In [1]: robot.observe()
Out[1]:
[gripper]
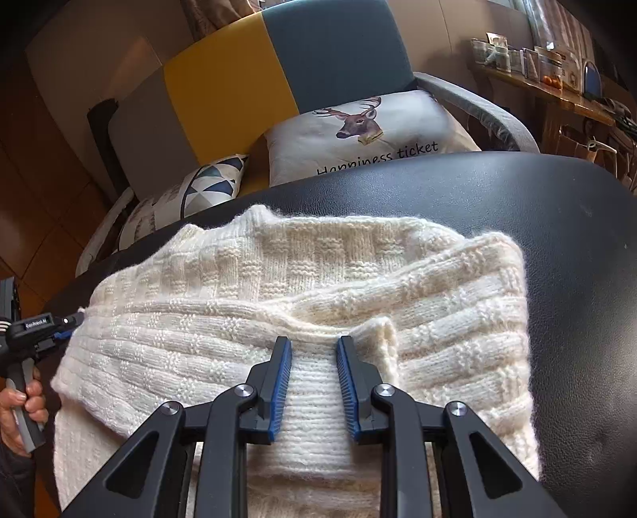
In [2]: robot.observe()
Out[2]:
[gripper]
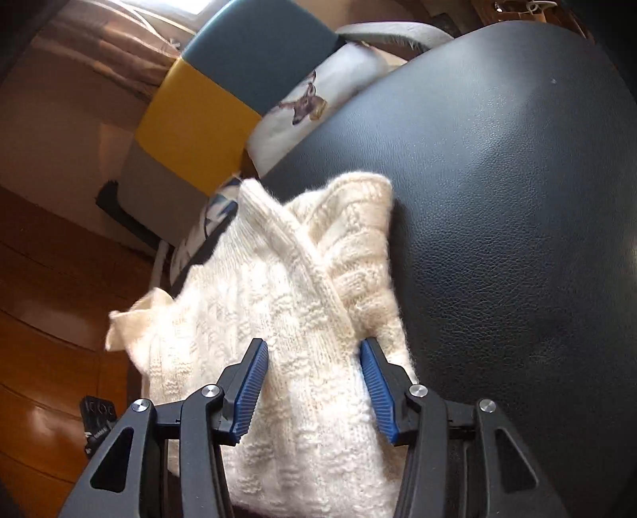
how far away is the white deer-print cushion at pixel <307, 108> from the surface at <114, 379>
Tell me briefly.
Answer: Estimated: 148.7cm.
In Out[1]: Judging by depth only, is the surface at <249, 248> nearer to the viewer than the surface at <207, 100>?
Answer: Yes.
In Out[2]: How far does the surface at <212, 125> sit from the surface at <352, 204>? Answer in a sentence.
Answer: That's roughly 79.0cm.
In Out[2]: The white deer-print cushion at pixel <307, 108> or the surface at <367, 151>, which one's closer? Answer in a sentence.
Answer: The surface at <367, 151> sits closer.
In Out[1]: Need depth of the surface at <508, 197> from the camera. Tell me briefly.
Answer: Somewhere near 16.3cm.
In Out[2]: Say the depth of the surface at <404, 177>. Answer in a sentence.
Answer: The camera is 17.7cm from the surface at <404, 177>.
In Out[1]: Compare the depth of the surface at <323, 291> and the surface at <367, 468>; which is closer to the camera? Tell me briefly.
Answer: Going with the surface at <367, 468>.
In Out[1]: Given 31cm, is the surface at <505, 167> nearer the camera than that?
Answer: Yes.
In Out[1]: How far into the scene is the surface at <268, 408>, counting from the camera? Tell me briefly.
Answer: Looks like 7.3cm.
